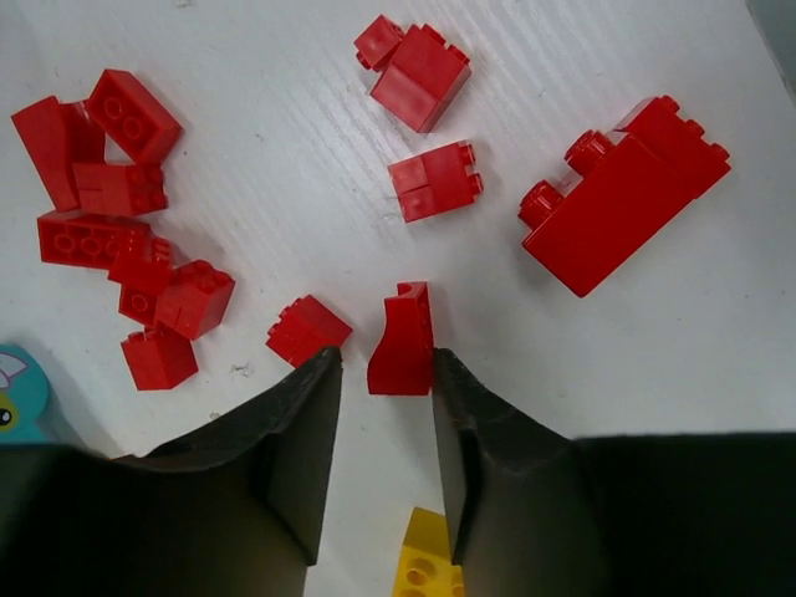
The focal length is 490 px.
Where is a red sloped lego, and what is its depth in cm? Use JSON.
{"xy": [399, 367], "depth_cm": 14.6}
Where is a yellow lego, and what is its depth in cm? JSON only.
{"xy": [427, 575], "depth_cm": 16.7}
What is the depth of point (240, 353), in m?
0.178
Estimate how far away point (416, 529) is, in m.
0.174
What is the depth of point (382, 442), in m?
0.176
